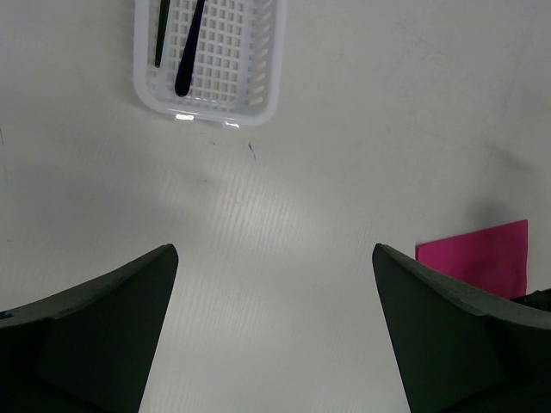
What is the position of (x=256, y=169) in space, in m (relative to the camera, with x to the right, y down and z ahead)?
(-0.019, -0.039, 0.306)

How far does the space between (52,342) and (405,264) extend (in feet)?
0.336

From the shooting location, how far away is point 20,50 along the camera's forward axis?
23.2 cm

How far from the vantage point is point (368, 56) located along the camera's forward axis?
0.333m

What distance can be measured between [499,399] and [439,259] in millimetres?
372

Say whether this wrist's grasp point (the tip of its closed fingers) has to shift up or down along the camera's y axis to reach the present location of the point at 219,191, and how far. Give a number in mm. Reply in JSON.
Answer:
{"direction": "up", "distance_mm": 35}

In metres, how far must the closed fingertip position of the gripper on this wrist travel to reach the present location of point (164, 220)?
0.163

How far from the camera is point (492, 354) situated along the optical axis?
0.220 ft

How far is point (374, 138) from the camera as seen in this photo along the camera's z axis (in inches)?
13.73

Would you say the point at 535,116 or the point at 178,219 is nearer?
the point at 178,219

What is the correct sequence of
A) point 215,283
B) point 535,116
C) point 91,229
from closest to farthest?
point 91,229
point 215,283
point 535,116

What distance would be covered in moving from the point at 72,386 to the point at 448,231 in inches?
16.40

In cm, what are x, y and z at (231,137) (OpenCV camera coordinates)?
(-4.0, -6.5, 29.4)

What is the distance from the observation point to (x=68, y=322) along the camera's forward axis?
74 mm

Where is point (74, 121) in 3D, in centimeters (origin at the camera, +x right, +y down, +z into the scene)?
(-15.1, -6.7, 24.9)

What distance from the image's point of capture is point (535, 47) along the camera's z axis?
42.3cm

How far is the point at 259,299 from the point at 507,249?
1.165 feet

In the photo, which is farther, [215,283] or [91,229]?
[215,283]

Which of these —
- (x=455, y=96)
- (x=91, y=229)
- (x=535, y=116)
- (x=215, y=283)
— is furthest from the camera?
(x=535, y=116)

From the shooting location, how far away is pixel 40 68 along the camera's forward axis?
237 millimetres

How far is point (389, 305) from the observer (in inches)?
5.07

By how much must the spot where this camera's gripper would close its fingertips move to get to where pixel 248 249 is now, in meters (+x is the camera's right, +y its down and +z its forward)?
(-0.025, 0.018, 0.164)

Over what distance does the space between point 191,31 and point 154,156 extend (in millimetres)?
103

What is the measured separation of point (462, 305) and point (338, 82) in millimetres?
286

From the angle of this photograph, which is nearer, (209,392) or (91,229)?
(91,229)

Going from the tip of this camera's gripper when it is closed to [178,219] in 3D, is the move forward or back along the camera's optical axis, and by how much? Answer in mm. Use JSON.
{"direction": "forward", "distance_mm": 137}

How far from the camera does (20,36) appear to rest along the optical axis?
0.231m
